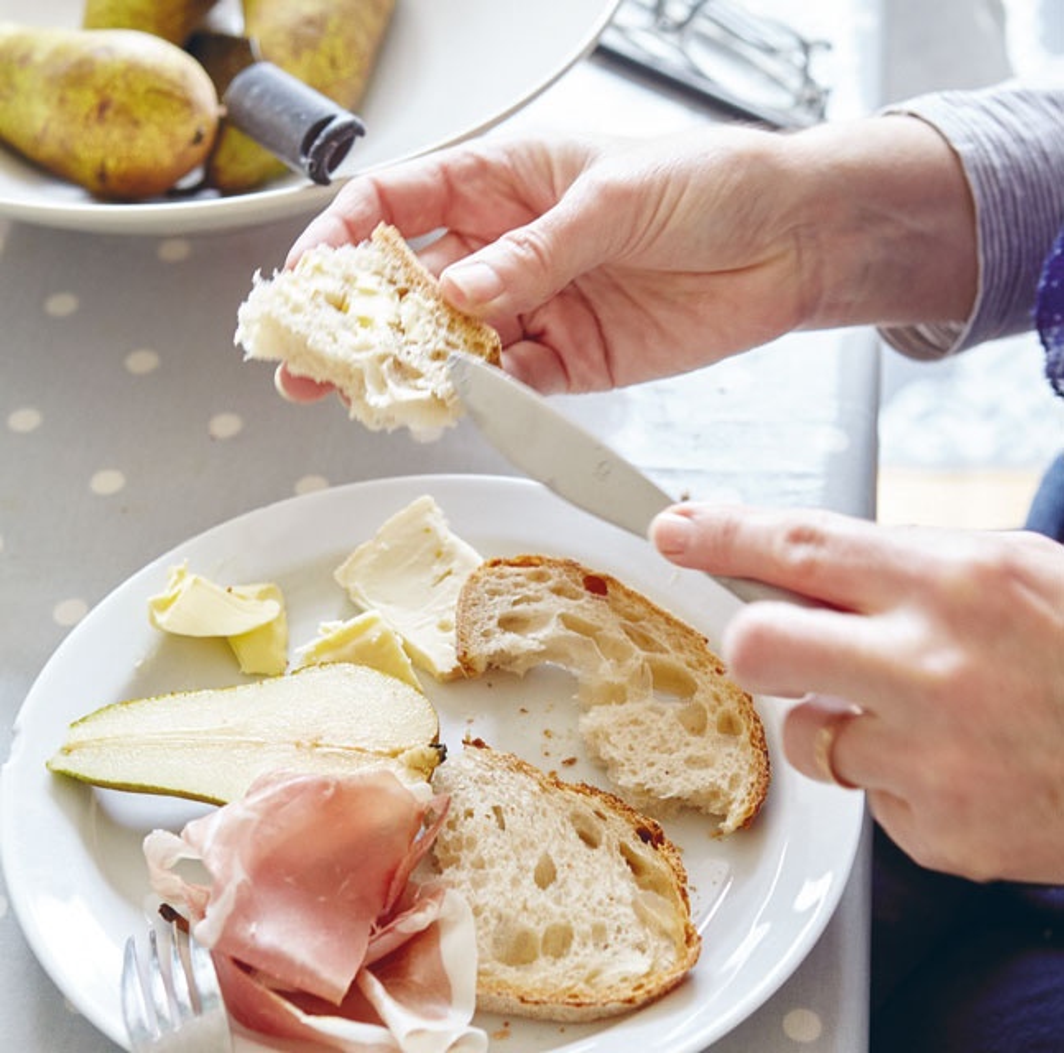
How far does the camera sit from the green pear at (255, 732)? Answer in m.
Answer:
0.580 metres
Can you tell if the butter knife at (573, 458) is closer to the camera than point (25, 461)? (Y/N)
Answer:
Y
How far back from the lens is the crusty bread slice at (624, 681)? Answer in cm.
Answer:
60.9 centimetres
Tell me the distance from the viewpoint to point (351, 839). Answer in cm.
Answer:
54.1 centimetres
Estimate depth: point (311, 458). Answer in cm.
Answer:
69.1 centimetres
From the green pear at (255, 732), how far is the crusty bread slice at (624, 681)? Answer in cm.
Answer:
10.8 centimetres
